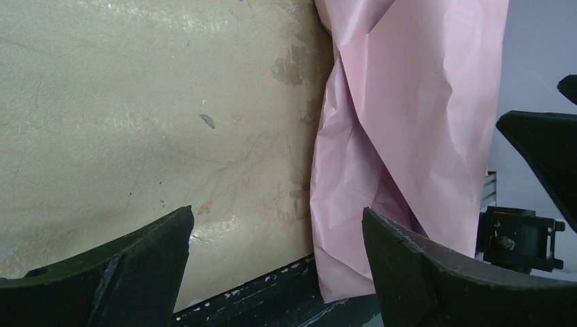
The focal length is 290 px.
Query: Depth check: which is nearer the camera, the spot at pixel x=386, y=310 or the spot at pixel x=286, y=30? Return JSON.
Result: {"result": "spot at pixel x=386, y=310"}
Query: What's the camera depth reading for the spot at pixel x=528, y=30 (cm)? A rough figure will do. Return JSON.
Result: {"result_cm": 60}
Query: Compute the depth of the spot at pixel x=277, y=159 in camera coordinates. I need it in cm. A rough figure will do. Return JSON.
Result: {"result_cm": 27}
Query: Farther one, the spot at pixel x=352, y=36 or the spot at pixel x=301, y=170? Return JSON.
Result: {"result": "spot at pixel x=301, y=170"}
Query: I'd like the distance from the camera to the spot at pixel x=205, y=160. I need it in cm. A rough figure will do. Return JSON.
Result: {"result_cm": 23}
